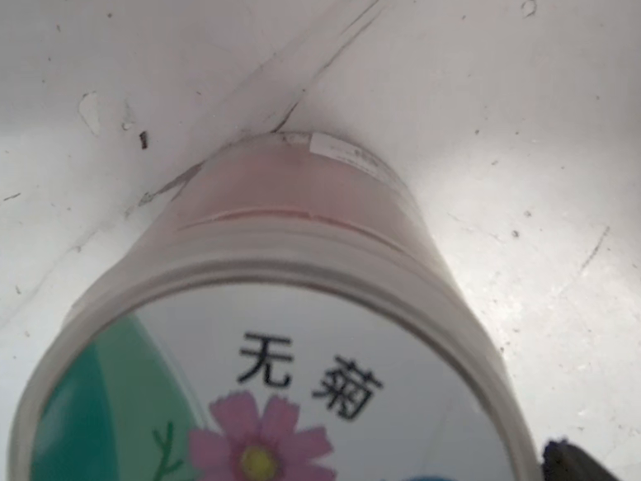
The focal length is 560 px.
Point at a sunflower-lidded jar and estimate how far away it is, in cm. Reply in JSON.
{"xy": [276, 479], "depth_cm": 8.2}
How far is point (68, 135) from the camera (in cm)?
16.5
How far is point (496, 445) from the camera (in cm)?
7.8
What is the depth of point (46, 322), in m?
0.18
